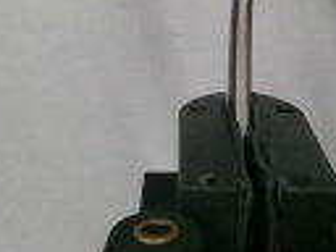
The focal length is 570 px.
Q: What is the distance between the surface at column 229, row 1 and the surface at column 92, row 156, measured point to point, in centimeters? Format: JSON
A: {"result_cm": 6.8}
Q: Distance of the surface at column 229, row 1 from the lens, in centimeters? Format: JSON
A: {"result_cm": 18.9}
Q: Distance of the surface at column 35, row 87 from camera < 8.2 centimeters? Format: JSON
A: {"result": false}
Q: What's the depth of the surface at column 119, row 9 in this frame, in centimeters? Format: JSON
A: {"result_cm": 19.2}
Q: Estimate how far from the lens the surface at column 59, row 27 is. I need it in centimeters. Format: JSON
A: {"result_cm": 19.2}
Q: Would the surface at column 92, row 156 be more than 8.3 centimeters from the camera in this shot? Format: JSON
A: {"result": true}
